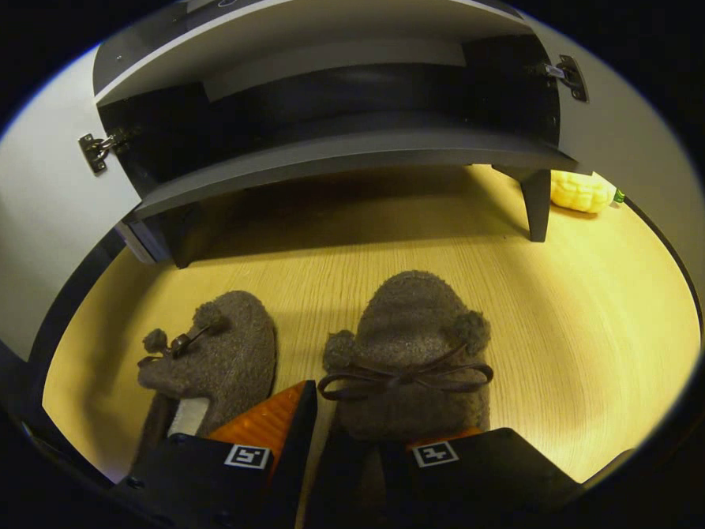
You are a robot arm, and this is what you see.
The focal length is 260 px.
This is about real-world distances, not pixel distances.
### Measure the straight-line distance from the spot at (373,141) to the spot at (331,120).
about 212 millimeters

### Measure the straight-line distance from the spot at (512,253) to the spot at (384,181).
about 246 millimeters

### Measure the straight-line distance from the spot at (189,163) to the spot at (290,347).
about 353 millimeters

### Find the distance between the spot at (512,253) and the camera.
about 229 millimeters

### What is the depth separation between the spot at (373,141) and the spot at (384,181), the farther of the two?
about 203 millimeters

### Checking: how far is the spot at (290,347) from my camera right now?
about 196 millimeters

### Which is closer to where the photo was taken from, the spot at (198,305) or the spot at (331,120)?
the spot at (198,305)

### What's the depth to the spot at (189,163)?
about 305 millimeters

